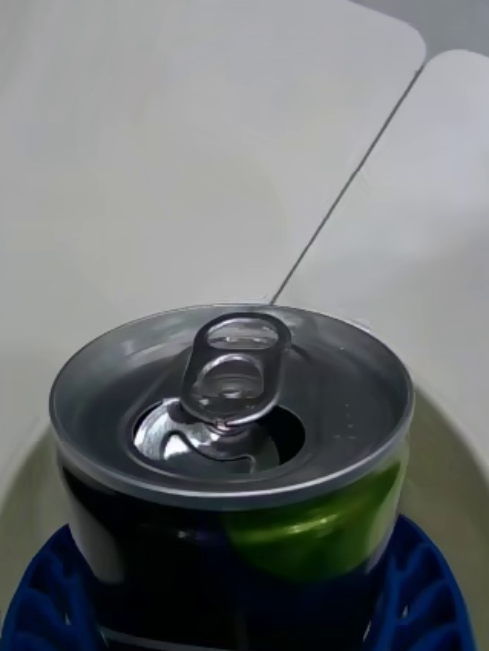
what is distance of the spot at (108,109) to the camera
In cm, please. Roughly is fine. 58 centimeters
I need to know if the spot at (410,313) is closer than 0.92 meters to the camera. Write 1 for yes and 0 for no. 1
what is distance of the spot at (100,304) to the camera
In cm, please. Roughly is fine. 50 centimeters
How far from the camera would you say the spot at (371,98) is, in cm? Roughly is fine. 57 centimeters
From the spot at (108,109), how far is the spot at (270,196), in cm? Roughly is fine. 19 centimeters
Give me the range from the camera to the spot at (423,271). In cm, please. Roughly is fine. 50 centimeters
